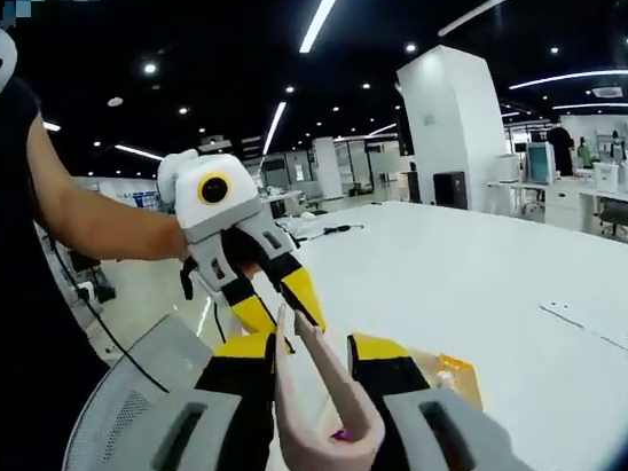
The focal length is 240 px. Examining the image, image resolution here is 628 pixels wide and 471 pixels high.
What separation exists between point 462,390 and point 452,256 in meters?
0.53

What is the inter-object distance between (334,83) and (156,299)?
4401 millimetres

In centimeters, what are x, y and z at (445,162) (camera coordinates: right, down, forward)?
(166.7, -92.1, 264.7)

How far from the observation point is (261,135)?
5.88 metres

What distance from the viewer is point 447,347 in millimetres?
332

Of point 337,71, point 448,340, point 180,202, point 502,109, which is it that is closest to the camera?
point 180,202

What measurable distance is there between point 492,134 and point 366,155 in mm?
3943

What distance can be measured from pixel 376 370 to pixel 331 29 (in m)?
3.18

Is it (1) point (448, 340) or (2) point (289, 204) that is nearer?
(1) point (448, 340)

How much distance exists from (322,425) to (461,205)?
287.7 cm

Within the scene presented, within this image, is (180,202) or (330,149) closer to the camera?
(180,202)

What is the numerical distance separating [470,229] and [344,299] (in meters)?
0.67

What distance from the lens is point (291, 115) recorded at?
4.99m

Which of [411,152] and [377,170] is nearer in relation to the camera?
[411,152]

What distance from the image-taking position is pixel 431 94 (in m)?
2.47

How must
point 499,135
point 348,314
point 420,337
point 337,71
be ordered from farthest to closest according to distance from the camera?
point 337,71, point 499,135, point 348,314, point 420,337

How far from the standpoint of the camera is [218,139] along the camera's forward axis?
5585mm

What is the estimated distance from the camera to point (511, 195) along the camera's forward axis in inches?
95.78

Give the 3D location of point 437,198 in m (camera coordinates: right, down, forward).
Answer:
(1.496, -0.438, 2.646)

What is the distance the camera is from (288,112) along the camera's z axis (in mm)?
4832

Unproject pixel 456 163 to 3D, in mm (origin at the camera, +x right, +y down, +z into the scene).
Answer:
(1731, -864, 2471)

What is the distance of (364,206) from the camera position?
1.88 metres

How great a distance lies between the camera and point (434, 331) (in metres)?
0.38
